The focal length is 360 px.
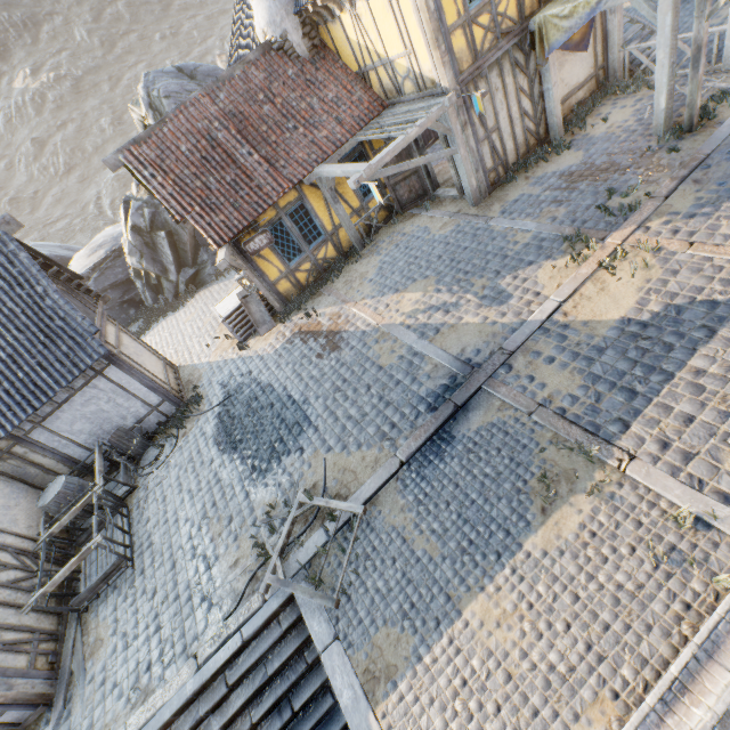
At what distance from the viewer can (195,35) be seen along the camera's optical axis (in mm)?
67688

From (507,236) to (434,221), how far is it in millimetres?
2871

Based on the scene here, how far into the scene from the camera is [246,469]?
8336 millimetres

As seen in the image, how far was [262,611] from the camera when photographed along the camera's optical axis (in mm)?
5980

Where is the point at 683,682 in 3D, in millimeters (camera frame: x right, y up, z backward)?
(3054, -3043, -3496)

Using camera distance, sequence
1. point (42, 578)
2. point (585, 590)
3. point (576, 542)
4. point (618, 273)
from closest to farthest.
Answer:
point (585, 590), point (576, 542), point (618, 273), point (42, 578)

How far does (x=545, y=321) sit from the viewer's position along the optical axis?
6.94 meters

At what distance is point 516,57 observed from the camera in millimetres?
9352

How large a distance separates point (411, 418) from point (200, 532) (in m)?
5.16

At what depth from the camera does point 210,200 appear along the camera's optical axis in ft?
33.1

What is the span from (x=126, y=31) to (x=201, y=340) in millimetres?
96679

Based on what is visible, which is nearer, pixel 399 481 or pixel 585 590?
pixel 585 590

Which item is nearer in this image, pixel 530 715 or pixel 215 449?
pixel 530 715

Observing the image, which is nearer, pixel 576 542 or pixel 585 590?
pixel 585 590

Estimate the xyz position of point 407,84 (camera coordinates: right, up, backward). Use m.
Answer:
(1.14, 7.43, -9.69)

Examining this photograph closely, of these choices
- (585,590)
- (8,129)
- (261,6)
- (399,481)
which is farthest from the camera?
(8,129)

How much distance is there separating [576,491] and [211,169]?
11445 millimetres

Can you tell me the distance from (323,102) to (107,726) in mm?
14868

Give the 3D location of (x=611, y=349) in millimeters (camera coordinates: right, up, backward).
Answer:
(4033, 251, -5961)

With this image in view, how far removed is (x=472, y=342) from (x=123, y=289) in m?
20.4

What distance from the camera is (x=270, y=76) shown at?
1067 centimetres

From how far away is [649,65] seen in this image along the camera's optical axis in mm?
10203

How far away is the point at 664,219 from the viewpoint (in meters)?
7.11
